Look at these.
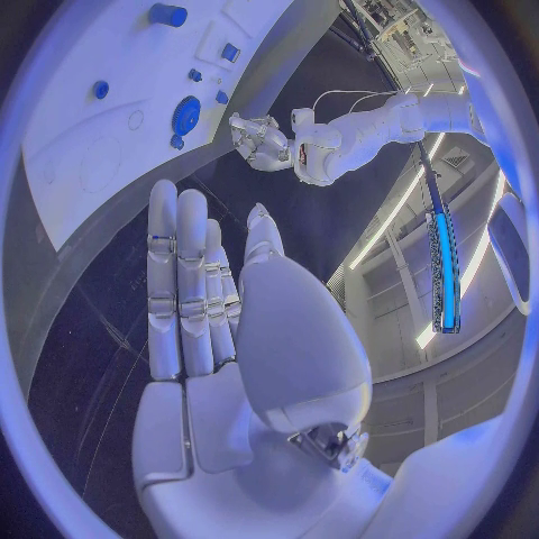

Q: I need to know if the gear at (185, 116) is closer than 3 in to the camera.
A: nope
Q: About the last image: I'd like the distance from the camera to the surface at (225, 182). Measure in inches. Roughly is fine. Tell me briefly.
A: The depth is 37 in.
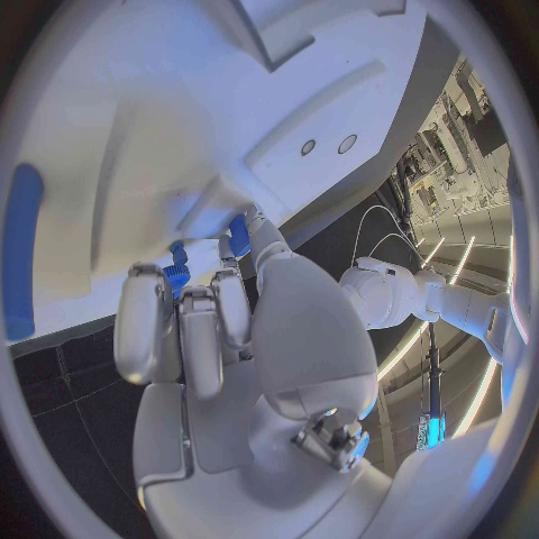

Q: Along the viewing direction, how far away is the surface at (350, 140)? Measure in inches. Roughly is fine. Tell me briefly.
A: 4 in.
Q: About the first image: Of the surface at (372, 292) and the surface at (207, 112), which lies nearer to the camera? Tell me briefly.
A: The surface at (207, 112), I think.
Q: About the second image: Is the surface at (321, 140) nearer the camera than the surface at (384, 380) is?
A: yep
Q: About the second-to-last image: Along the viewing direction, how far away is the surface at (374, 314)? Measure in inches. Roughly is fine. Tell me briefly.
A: It's about 89 in away.
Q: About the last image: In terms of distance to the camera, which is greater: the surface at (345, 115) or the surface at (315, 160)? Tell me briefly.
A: That's the surface at (315, 160).
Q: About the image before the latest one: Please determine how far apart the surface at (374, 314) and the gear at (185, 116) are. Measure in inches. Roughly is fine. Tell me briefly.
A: Just about 122 in.
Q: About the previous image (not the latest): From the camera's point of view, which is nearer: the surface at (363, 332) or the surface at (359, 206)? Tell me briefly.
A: The surface at (359, 206) sits closer.
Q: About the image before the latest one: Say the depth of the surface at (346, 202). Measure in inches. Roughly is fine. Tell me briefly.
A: It's roughly 41 in from the lens.
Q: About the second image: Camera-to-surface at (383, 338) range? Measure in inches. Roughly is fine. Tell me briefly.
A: Roughly 37 in from the viewpoint.
